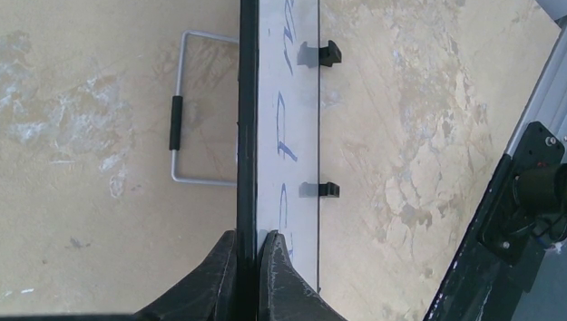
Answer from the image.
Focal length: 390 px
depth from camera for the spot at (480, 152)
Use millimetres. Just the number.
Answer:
524
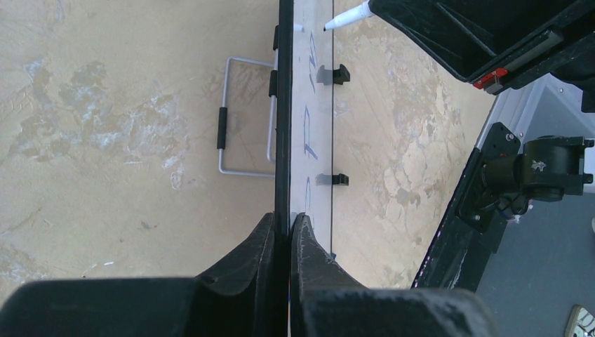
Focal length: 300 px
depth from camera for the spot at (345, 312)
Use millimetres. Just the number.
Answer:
32
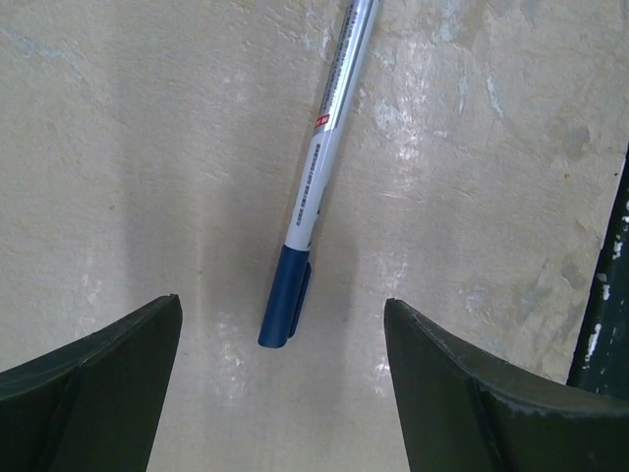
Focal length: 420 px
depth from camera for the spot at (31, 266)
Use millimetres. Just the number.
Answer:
160
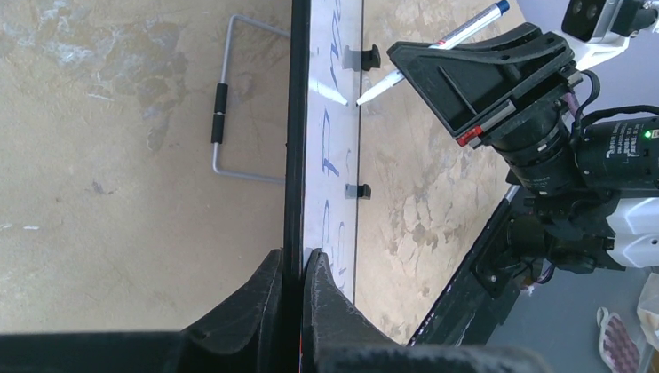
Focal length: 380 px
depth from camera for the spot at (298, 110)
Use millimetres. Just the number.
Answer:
117
